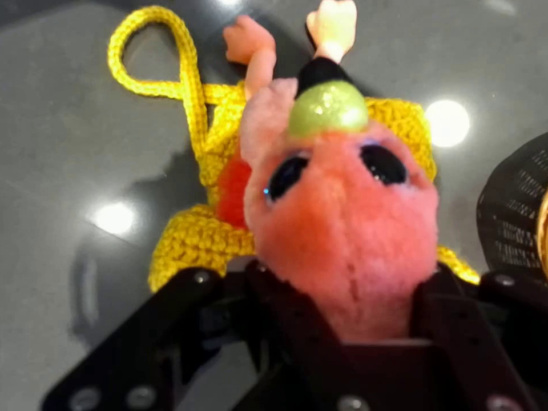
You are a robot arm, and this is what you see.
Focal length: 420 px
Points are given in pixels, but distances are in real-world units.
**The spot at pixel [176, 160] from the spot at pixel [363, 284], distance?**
Approx. 21.2 cm

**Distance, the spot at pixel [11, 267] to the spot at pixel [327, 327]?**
Approx. 28.5 cm

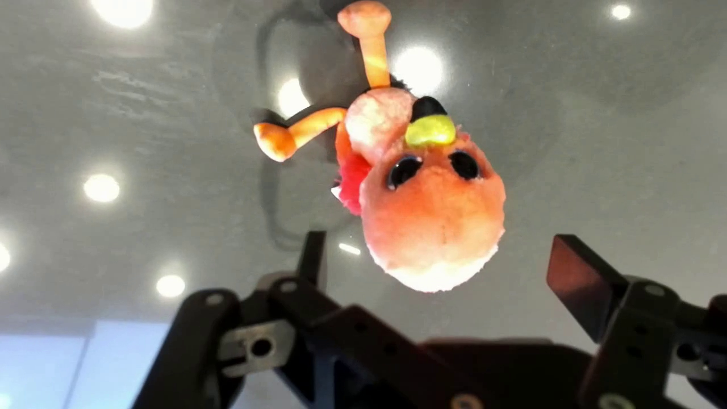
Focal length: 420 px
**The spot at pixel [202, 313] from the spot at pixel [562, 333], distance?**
Approx. 62.1 cm

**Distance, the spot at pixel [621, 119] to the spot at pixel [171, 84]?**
Approx. 40.7 cm

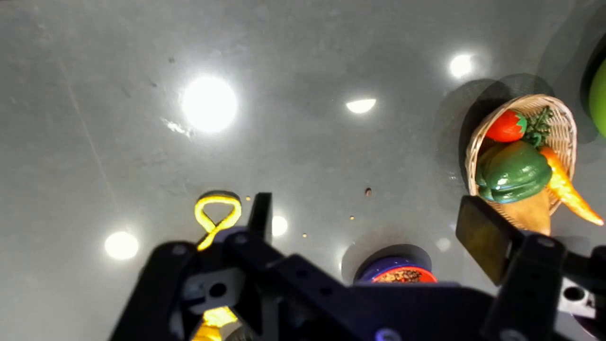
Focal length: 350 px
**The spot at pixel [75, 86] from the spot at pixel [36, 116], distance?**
Approx. 5.8 cm

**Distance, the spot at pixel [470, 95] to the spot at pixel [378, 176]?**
Approx. 17.2 cm

